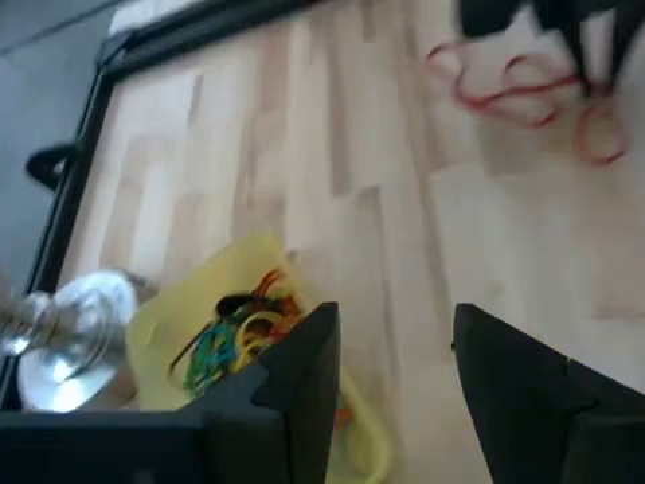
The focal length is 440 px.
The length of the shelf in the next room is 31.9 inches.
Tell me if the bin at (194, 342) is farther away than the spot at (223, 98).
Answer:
no
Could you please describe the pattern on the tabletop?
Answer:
Wood grain in joined strips
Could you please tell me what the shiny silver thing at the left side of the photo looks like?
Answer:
A round metal base with a stem
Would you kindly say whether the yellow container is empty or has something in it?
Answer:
The yellow container has some colourful items in it.
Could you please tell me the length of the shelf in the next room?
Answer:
The shelf in the next room is 31.9 inches long.
